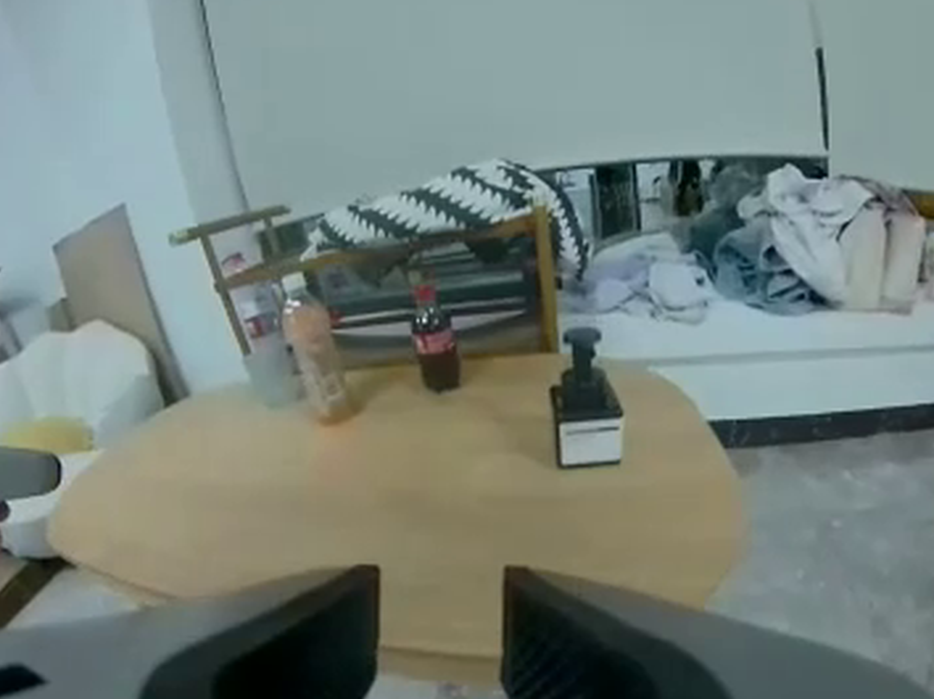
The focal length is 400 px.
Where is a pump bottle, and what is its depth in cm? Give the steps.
Pixel: (589, 410)
Edges: (550, 401), (615, 395)
Size in pixels = sqrt((615 - 550)^2 + (401 - 395)^2) = 65 px
Real size ≈ 6.6 cm
Depth = focal length * real size / size in pixels = 400 * 6.6 / 65 = 40.6 cm
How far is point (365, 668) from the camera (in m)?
0.099
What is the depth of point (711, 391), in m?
0.912
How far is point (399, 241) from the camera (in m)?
0.613
